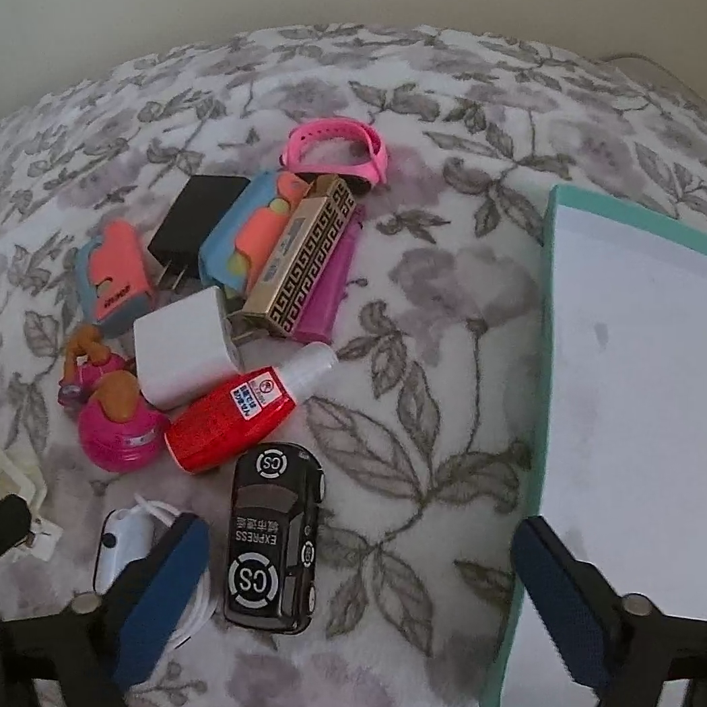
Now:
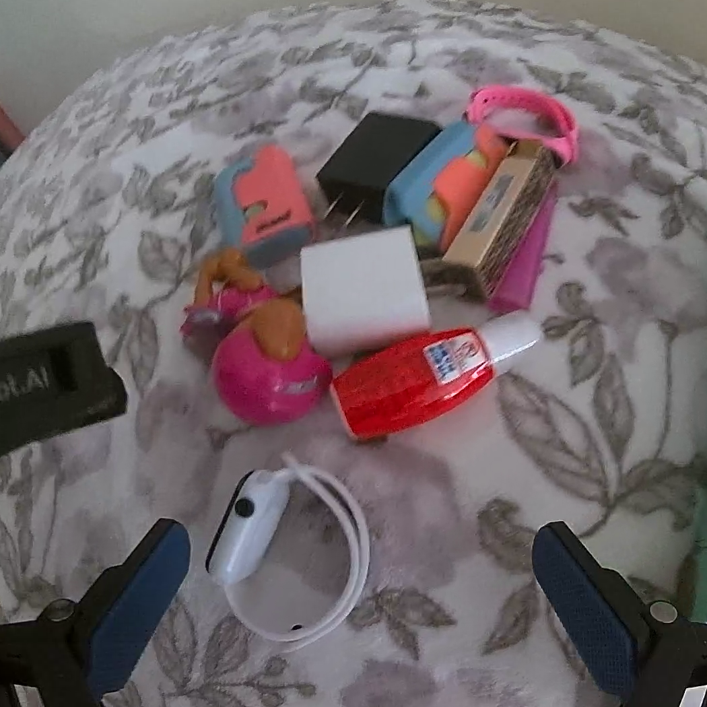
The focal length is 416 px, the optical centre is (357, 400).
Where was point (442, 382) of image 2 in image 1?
[246, 418]
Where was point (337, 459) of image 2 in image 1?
[185, 490]
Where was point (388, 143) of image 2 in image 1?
[203, 206]
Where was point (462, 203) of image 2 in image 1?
[261, 253]
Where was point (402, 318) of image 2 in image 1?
[215, 368]
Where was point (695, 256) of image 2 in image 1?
[511, 247]
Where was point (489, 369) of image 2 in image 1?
[287, 400]
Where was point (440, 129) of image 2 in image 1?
[247, 183]
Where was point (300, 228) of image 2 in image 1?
[139, 297]
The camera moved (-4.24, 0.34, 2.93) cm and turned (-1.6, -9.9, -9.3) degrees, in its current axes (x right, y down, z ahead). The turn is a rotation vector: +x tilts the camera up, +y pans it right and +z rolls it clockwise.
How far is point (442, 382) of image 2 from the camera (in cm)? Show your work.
Same point in image 1: (246, 418)
Lens distortion: small
With the camera's turn undone = (246, 418) rotated by (1.6, 9.9, 9.3) degrees = (320, 394)
Disparity in x = 320 - 442 = -122 px
Pixels from centre = 320 - 357 = -37 px
Depth = (focal length · move right - pixels from centre · move ahead) / disparity = (416 · (-4.24) - (-37) · 2.93) / (-122) = (-1763.84 - (-108.41)) / (-122) = -1655.43 / (-122) = 13.6 cm
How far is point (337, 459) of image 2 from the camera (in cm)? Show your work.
Same point in image 1: (185, 490)
Lens distortion: too large to triangulate
Depth ≈ 14.9 cm
